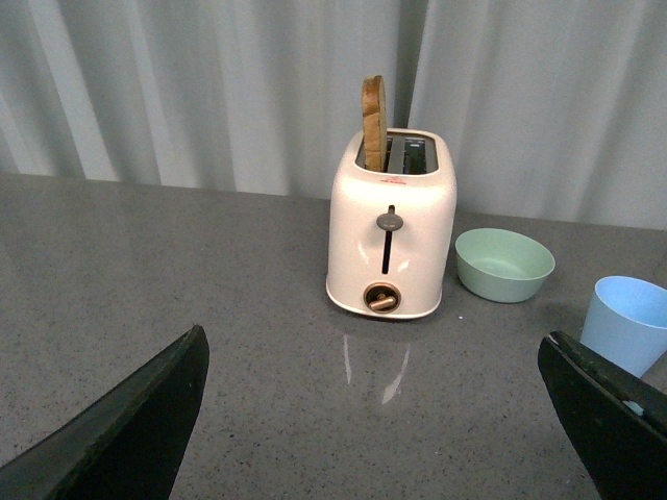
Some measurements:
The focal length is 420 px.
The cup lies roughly 36 centimeters from the fingertips.
